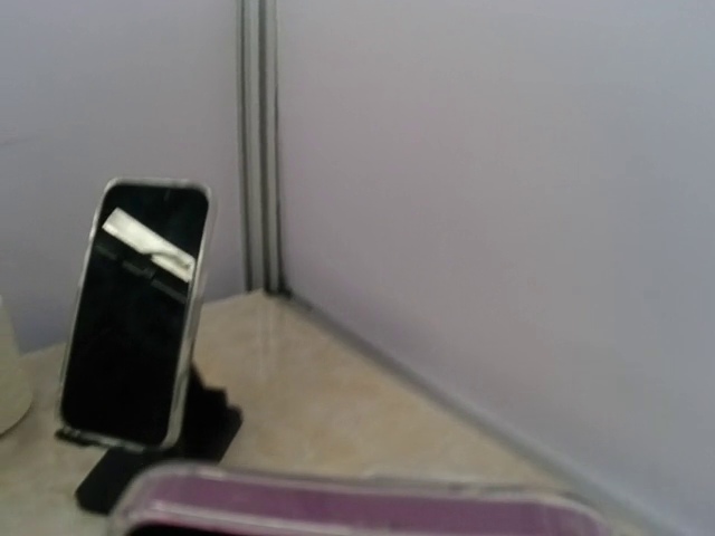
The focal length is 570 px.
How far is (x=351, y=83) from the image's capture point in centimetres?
47.3

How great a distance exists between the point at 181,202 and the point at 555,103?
0.749 ft

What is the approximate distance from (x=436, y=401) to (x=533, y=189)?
0.569ft

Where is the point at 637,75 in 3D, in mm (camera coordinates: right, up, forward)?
(156, 106, 284)

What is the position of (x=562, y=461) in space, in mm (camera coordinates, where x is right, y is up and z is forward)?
(147, -135, 372)

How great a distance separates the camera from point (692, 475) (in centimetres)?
29.9

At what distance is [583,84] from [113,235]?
285mm

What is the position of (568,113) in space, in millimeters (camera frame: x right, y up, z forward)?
(129, 93, 323)

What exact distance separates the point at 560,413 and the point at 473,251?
12.9cm

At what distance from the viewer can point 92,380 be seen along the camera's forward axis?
293 mm

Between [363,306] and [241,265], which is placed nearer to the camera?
[363,306]

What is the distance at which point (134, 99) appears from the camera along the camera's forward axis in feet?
1.64

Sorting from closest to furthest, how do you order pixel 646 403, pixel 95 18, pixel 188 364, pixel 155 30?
pixel 188 364, pixel 646 403, pixel 95 18, pixel 155 30

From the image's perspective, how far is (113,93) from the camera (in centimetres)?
48.6

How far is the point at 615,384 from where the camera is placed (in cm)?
33.3

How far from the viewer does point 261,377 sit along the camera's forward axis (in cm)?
44.1

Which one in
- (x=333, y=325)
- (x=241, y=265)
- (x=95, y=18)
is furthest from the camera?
(x=241, y=265)

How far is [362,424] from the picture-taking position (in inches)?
15.38

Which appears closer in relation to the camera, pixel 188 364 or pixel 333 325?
pixel 188 364

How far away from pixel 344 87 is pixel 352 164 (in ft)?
0.22

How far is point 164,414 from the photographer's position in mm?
282

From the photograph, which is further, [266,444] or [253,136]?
[253,136]

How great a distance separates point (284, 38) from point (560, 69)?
309mm
